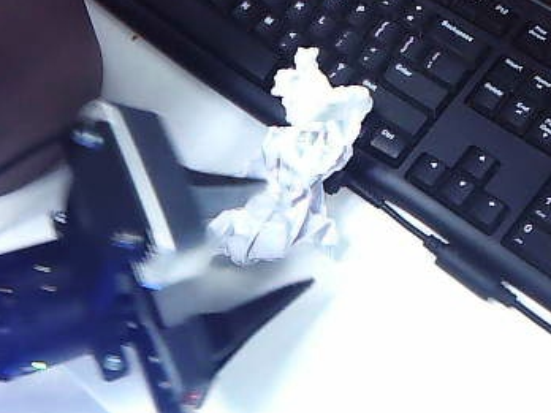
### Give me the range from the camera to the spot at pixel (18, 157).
41.3 centimetres

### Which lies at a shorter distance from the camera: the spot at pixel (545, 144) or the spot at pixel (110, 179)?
the spot at pixel (110, 179)

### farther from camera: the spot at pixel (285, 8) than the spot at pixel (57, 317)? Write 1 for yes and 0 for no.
1

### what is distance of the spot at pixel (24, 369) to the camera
31.4 centimetres

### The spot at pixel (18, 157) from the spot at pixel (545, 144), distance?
29.8 centimetres

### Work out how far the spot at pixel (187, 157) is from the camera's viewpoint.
44.9 centimetres

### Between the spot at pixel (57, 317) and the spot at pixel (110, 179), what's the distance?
7.3 centimetres

